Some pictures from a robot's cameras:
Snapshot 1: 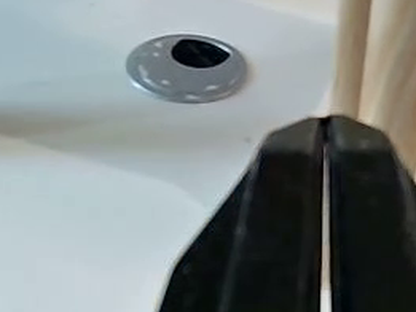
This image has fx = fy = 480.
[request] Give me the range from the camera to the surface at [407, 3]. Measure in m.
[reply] 0.104 metres
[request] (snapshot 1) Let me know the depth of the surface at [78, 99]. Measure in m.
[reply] 0.228 metres
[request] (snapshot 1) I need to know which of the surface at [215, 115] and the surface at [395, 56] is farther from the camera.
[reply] the surface at [215, 115]
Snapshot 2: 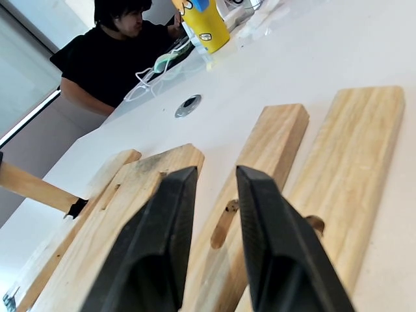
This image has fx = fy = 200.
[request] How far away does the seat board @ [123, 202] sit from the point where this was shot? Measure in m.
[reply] 0.207 metres
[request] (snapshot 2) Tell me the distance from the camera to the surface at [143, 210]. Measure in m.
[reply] 0.068 metres
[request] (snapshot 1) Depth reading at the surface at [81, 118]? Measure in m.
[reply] 0.218 metres
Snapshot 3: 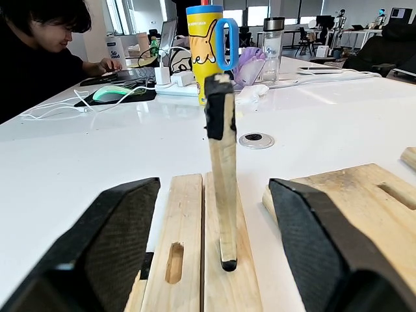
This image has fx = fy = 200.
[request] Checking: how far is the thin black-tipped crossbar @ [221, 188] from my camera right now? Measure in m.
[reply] 0.094 metres
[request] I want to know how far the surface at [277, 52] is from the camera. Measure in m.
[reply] 0.634 metres
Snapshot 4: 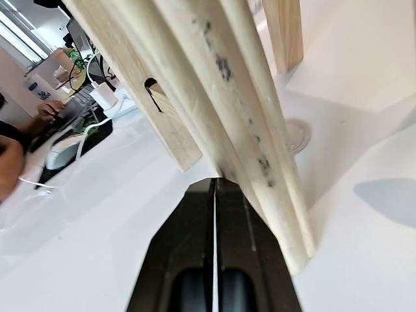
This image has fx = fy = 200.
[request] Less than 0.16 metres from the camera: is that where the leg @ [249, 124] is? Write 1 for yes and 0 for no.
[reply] 1
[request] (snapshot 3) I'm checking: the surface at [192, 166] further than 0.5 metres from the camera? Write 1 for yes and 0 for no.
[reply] 0
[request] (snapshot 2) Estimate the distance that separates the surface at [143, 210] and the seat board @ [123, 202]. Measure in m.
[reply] 0.157 metres
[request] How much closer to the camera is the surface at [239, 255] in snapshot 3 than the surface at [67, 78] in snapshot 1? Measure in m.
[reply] 0.099 metres
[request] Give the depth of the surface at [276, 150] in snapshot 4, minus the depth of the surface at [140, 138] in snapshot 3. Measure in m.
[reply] -0.273 metres
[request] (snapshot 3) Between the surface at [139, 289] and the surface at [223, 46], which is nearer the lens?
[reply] the surface at [139, 289]
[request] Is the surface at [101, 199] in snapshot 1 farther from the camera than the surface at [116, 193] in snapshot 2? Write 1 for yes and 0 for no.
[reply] 0
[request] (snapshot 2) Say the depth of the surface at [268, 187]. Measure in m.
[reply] 0.076 metres
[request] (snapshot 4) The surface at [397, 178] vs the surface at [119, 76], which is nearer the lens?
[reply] the surface at [397, 178]
